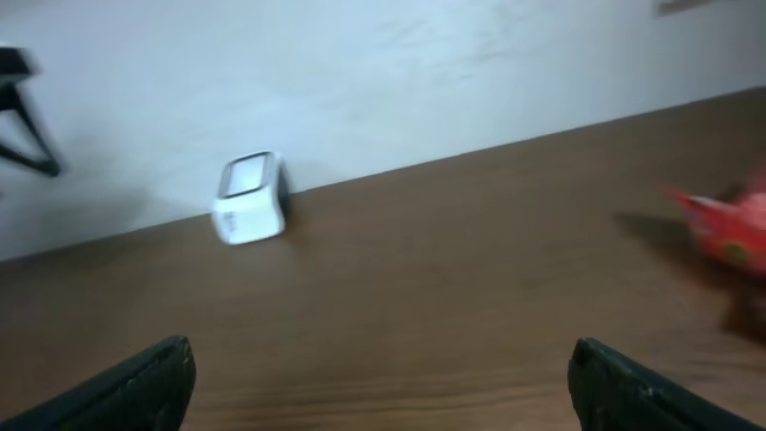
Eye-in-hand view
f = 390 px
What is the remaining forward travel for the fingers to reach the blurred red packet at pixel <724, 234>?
17.4 centimetres from the fingertips.
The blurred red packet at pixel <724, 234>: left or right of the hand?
My answer: right.
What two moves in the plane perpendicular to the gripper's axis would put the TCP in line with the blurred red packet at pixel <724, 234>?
The gripper should go 24.6 centimetres right and 5.6 centimetres down.
